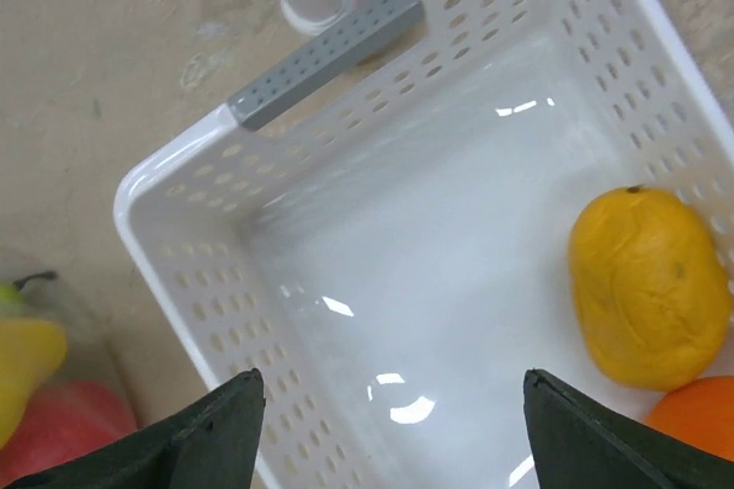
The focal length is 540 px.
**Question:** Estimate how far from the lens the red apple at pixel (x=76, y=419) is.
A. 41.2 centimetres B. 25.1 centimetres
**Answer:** B

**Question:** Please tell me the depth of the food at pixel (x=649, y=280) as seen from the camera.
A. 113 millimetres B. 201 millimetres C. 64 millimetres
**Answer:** B

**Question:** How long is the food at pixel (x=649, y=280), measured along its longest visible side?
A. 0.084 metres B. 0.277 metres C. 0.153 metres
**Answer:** A

